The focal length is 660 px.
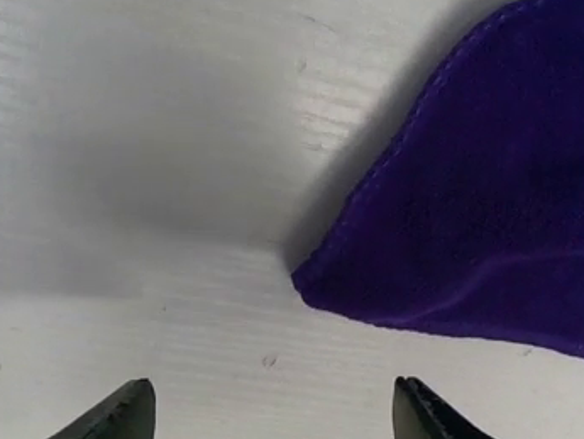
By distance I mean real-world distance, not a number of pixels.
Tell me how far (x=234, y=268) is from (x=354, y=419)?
7.3 centimetres

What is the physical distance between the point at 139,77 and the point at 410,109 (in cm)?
6.4

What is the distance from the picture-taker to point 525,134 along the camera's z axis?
167 mm

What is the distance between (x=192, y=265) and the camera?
171 millimetres

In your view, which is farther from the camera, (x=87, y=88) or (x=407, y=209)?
(x=407, y=209)

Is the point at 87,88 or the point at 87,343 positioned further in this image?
the point at 87,343

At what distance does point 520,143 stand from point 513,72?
0.77 inches

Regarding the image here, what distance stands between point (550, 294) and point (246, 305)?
0.092m

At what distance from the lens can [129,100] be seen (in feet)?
0.487

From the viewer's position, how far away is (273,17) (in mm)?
146

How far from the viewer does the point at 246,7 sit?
0.144 m

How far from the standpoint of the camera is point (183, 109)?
0.498 feet

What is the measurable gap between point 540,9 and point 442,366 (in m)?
0.110

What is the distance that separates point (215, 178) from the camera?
0.161 m

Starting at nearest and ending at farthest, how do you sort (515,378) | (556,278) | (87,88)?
(87,88) → (556,278) → (515,378)

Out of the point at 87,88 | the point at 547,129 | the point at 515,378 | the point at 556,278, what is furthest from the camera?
the point at 515,378

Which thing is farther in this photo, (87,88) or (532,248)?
(532,248)

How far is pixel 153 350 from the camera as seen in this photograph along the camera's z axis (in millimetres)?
182

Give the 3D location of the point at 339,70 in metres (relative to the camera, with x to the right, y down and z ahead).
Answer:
(0.011, -0.034, 0.154)

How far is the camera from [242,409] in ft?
0.654

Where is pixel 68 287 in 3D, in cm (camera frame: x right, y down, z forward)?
(-5.6, 1.7, 16.7)

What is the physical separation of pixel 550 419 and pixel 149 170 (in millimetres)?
169

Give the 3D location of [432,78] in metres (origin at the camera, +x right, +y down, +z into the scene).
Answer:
(0.033, -0.033, 0.157)
